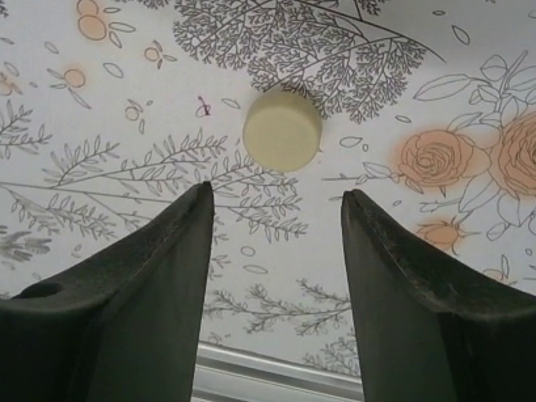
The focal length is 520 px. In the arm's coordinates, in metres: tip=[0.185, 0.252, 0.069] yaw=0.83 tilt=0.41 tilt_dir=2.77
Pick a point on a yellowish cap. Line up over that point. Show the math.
Yellowish cap: pixel (282, 130)
Going straight down, the gripper lands at: (298, 122)
Gap right in the picture ≈ -0.006 m
Gap up in the picture ≈ -0.003 m
Picture right, in the arm's axes = (cos(yaw), sin(yaw)) = (cos(0.83), sin(0.83)) = (0.675, 0.738)
Picture up, in the arm's axes = (-sin(yaw), cos(yaw)) = (-0.738, 0.675)
Move = gap right × picture right + gap up × picture up = -0.006 × (0.675, 0.738) + (-0.003) × (-0.738, 0.675) = (-0.002, -0.006) m
Target = tip + move = (0.185, 0.252) + (-0.002, -0.006) = (0.183, 0.246) m
Length of the move = √((-0.002)² + (-0.006)²) = 0.006 m
Lined up to begin with (within 0.02 m)? 0.006 < 0.02, so yes
